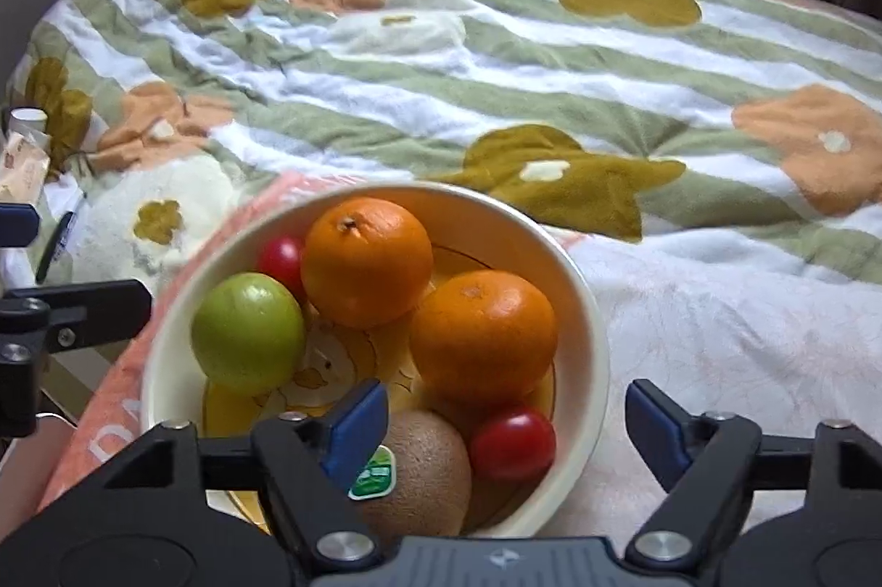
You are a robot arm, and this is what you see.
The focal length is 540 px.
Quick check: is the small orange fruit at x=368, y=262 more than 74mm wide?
No
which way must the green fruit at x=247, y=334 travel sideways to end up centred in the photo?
Right
